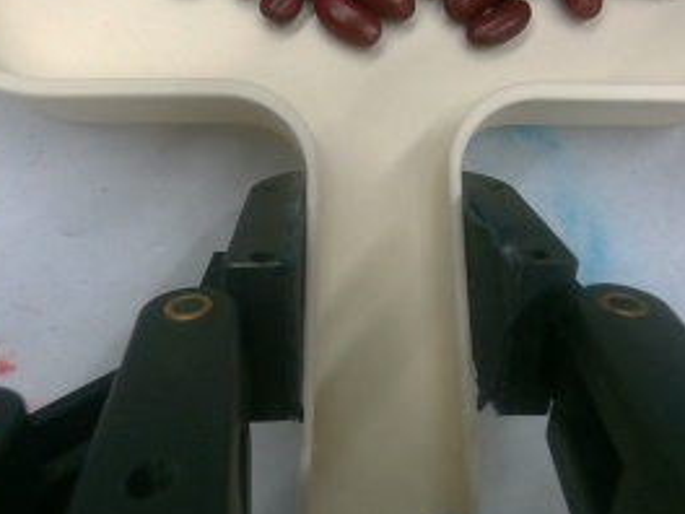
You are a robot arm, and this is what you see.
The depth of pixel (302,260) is 0.082 m.
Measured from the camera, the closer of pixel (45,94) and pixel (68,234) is pixel (45,94).
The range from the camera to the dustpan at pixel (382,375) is 0.098 m.
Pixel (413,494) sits 0.094 m from the camera.
